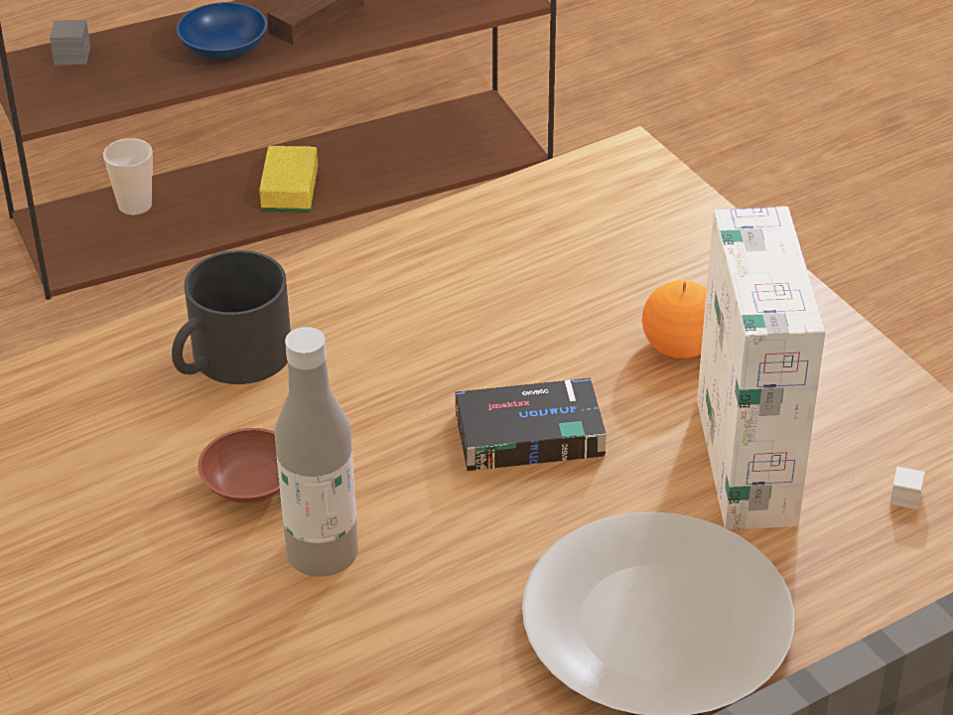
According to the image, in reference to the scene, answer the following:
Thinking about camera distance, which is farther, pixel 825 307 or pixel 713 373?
pixel 825 307

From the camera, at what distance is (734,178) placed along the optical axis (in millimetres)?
3117

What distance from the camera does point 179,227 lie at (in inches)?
118.77

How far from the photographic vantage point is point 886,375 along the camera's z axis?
1876mm

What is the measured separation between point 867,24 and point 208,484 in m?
2.020

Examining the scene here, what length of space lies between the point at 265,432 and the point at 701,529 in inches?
15.18

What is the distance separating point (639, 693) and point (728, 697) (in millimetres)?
68

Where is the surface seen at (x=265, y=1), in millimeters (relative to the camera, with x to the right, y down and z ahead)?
(-304, -514, 2980)

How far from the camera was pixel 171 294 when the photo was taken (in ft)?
9.577

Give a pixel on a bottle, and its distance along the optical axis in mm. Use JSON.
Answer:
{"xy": [315, 464], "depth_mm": 1611}

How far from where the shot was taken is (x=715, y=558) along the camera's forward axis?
1693 mm

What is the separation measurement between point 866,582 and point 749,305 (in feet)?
0.844

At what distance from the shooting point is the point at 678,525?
1.713m

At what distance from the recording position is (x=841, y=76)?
3320 mm

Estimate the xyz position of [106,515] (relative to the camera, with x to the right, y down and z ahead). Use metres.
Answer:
(-0.313, 0.134, 1.750)

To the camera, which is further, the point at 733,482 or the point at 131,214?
the point at 131,214

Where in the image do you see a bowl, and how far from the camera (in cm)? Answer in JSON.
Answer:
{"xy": [241, 465], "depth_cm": 178.9}

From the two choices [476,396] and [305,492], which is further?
[476,396]

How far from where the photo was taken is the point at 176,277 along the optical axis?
9.670 feet
